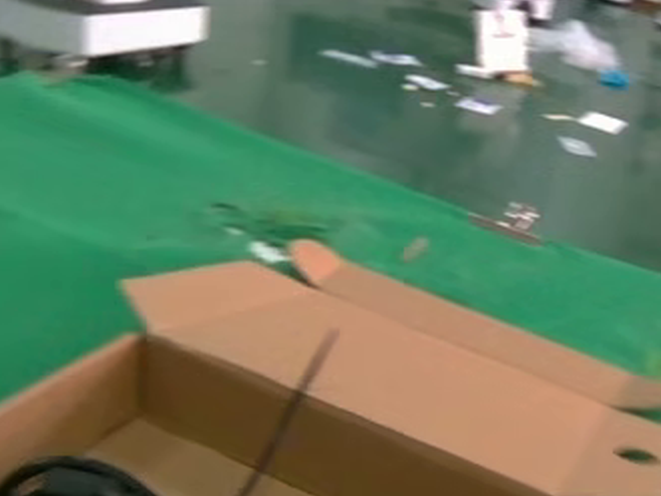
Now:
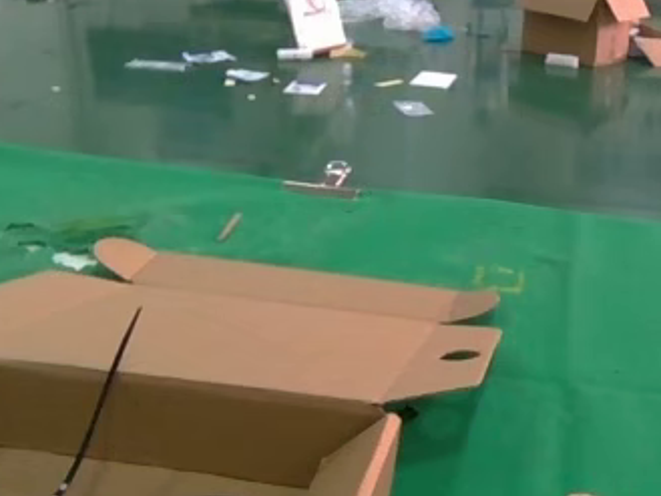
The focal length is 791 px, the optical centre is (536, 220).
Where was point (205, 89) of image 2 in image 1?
[384, 88]
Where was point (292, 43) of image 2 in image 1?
[473, 60]
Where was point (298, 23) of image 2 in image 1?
[485, 42]
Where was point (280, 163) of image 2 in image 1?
[439, 173]
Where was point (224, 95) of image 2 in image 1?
[399, 97]
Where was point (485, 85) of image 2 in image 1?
[647, 136]
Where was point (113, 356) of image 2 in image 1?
[301, 374]
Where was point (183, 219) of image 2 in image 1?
[372, 233]
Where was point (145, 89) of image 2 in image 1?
[332, 77]
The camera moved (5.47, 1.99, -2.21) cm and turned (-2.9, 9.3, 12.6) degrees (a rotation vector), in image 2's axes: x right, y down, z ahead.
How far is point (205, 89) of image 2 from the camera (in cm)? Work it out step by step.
Same point in image 1: (384, 88)
Lens distortion: small
With the camera's turn undone = (384, 88) rotated by (2.9, -9.3, -12.6) degrees = (212, 92)
Shift in x = 212 - 205 = 7 px, too small to triangulate
Depth by eye ~ 336.9 cm
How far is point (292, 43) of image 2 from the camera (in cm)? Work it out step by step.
Same point in image 1: (473, 60)
Lens distortion: small
With the camera's turn undone = (473, 60) rotated by (2.9, -9.3, -12.6) degrees = (301, 45)
Shift in x = 301 - 292 = 9 px, too small to triangulate
Depth by eye ~ 404.6 cm
